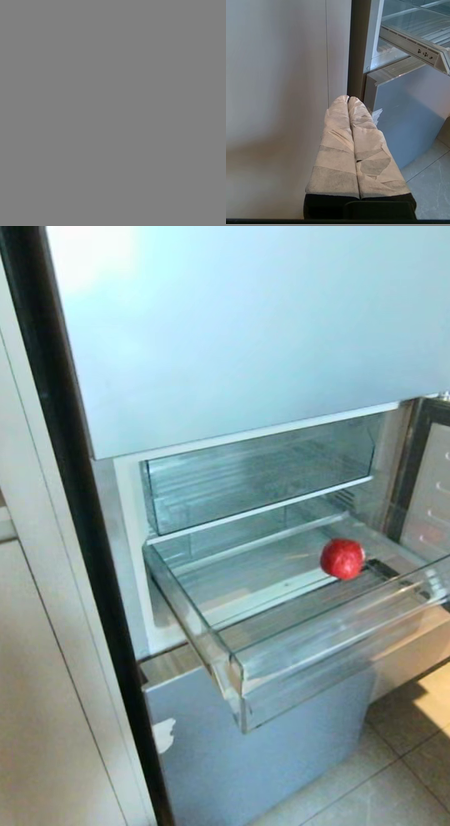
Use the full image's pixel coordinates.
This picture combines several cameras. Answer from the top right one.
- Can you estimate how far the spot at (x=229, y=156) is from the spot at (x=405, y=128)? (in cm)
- My estimate is 64.8 cm.
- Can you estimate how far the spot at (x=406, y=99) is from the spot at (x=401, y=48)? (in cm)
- My estimate is 20.9 cm.
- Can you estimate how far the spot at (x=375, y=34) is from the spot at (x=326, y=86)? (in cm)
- My estimate is 18.1 cm.
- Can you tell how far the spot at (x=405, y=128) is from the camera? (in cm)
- 84.8 cm from the camera.
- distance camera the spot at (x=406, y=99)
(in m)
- About 0.692 m from the camera.
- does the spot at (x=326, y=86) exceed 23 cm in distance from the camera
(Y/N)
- Y.
